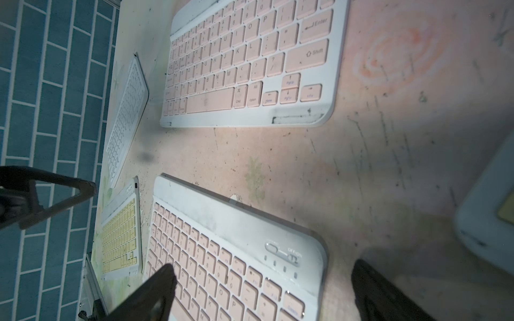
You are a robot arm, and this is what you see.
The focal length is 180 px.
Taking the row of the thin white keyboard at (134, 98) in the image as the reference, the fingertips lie below it.
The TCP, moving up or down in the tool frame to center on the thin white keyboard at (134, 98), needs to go 1.6in up.
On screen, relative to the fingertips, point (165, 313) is lower.
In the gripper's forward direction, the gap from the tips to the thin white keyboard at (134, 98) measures 12.3in.
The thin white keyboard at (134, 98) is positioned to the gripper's left.
